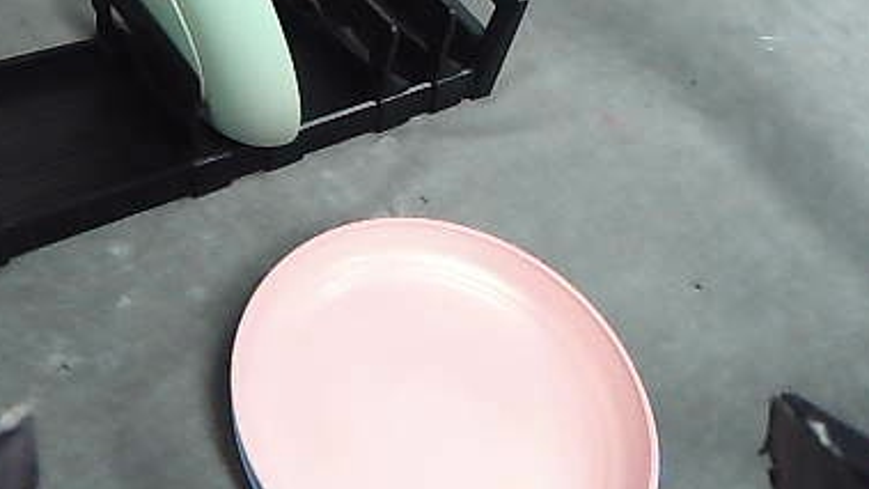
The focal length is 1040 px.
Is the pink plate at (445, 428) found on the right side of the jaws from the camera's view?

yes

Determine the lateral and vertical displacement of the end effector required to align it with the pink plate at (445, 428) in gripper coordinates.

It's 1.8 cm to the right and 20.6 cm down.

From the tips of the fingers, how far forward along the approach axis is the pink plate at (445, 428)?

31.0 cm along the approach axis.

